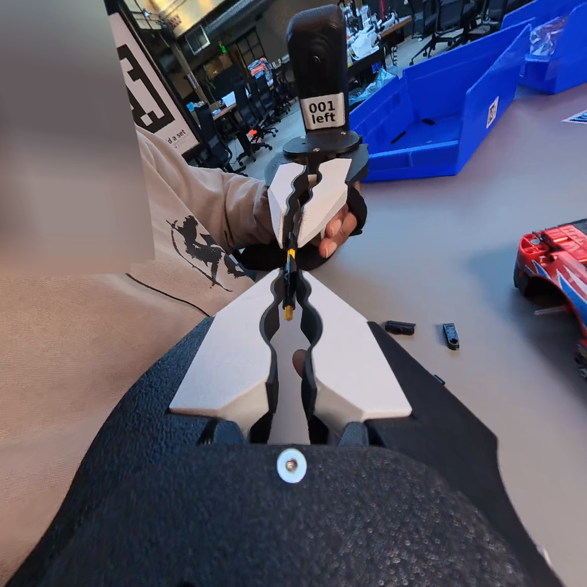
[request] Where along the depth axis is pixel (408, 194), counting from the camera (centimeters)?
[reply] 38.1 cm
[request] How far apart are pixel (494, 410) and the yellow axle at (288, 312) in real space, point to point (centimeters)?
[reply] 15.3 cm
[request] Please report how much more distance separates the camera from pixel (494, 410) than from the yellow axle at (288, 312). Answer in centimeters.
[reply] 2.7 cm
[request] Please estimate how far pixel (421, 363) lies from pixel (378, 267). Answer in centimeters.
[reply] 13.1 cm
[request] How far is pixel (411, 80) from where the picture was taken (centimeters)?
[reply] 52.7 cm
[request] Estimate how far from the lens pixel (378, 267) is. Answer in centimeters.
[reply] 29.9 cm
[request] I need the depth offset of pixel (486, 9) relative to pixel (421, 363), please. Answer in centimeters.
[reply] 221.2 cm
